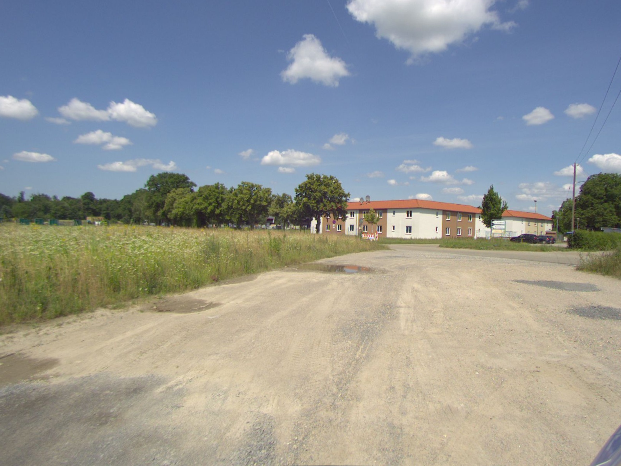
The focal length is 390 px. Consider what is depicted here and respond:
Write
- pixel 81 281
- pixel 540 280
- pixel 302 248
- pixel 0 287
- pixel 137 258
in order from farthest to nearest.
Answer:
pixel 302 248 → pixel 540 280 → pixel 137 258 → pixel 81 281 → pixel 0 287

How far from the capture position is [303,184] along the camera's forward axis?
5800 cm

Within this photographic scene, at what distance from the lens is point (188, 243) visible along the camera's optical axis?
12.9 meters

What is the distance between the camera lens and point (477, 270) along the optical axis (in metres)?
13.9

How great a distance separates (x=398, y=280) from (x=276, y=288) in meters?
3.76

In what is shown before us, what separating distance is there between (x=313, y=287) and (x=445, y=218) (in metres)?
67.5

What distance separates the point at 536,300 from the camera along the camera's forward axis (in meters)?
7.83

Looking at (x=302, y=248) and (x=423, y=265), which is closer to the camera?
(x=423, y=265)

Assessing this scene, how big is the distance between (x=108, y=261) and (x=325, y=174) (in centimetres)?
5129

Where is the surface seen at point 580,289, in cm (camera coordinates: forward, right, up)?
(930, 673, -136)

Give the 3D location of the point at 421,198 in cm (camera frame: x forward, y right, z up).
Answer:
(7268, 2122, 639)

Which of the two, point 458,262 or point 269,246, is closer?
point 269,246

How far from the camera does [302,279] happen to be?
1148cm

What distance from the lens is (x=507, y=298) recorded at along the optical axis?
8.07 meters

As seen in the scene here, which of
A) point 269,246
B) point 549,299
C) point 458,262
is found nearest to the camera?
point 549,299

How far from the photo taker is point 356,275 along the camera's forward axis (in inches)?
495

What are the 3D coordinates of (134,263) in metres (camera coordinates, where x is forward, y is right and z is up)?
(9.22, -4.10, -0.67)

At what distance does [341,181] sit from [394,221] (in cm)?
1721

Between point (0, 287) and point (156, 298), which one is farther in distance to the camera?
point (156, 298)

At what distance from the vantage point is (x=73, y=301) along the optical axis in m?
6.47

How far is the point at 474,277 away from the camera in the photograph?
474 inches

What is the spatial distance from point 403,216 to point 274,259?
2285 inches

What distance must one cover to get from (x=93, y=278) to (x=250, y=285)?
354cm
